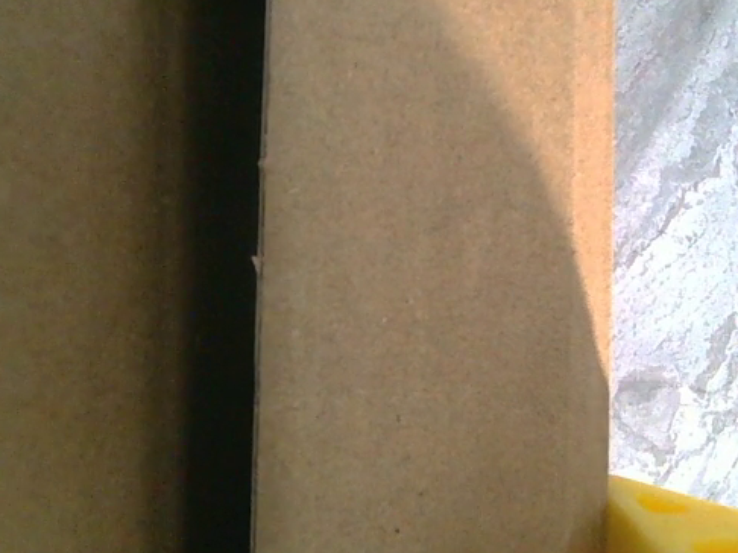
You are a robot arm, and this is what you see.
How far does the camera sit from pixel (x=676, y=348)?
Roughly 0.25 metres.
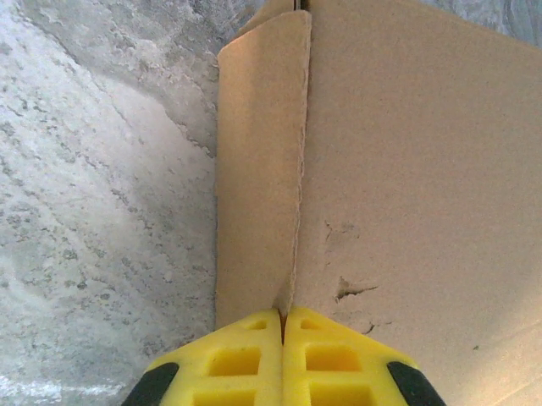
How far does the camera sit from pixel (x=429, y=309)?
Roughly 0.12 metres.
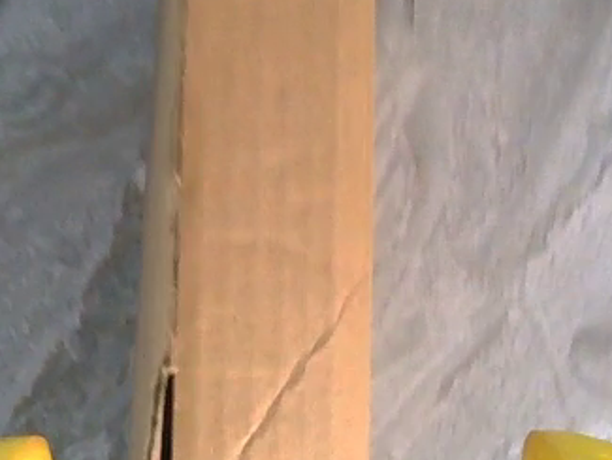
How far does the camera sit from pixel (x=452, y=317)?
Roughly 0.32 metres.
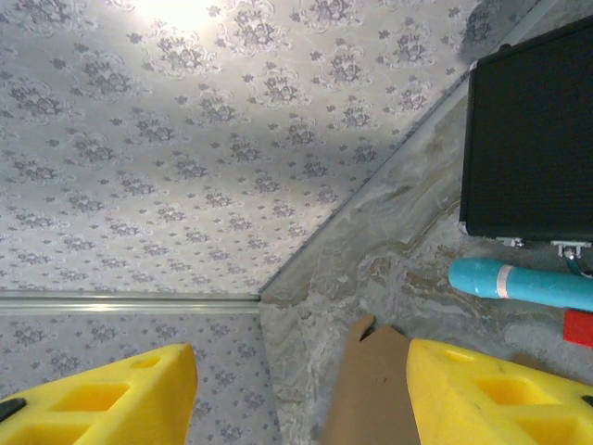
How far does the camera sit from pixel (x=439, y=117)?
Roughly 0.53 metres.
